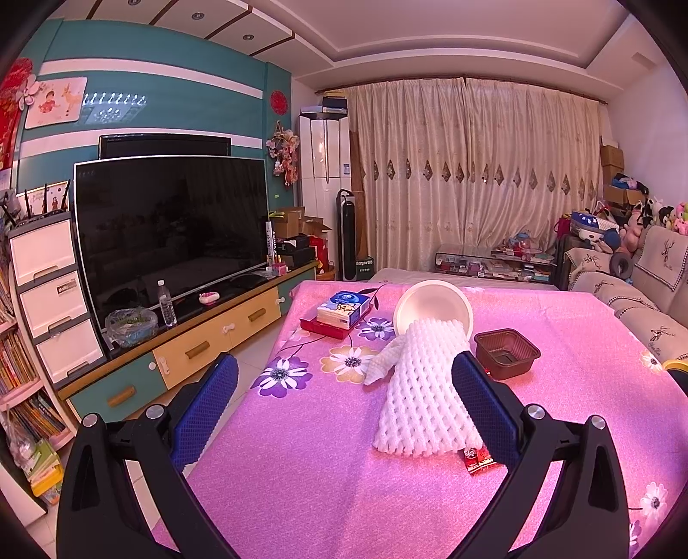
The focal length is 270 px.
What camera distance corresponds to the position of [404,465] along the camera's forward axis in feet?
0.523

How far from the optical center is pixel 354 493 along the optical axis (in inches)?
5.50

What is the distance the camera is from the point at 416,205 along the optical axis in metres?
2.656

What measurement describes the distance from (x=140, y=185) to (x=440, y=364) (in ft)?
5.073

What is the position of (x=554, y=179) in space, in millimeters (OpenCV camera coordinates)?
(2179, -1069, 1889)

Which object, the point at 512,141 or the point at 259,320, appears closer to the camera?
the point at 259,320

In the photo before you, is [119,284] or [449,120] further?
[449,120]

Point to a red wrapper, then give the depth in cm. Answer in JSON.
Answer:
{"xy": [476, 459], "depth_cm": 14.9}

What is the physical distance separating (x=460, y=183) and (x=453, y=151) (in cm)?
34.9

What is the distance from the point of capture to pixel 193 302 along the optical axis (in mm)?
1352

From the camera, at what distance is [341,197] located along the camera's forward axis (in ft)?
7.610

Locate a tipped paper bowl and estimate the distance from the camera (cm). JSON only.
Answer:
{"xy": [432, 308], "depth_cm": 29.3}

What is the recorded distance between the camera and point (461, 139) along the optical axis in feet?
7.365

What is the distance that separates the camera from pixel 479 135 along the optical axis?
2.138 meters

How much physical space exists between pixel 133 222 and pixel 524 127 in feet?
10.930

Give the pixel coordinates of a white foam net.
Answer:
[424, 391]

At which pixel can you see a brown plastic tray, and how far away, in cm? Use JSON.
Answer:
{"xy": [506, 354], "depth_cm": 27.4}

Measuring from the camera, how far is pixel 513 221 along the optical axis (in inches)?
89.96

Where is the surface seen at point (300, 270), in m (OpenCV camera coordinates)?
(-0.317, -0.100, 2.045)

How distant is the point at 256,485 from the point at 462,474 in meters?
0.151

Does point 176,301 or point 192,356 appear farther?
point 176,301
